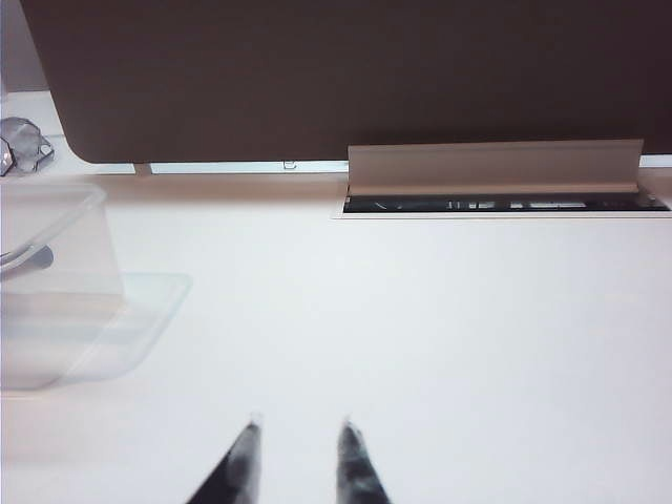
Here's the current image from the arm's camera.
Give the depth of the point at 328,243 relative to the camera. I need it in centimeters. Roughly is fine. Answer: 51 centimeters.
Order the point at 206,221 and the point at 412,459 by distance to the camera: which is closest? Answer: The point at 412,459.
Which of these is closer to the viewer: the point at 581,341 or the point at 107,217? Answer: The point at 581,341.
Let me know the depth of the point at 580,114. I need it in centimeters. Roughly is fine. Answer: 59 centimeters.
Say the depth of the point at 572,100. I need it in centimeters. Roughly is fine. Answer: 59 centimeters.
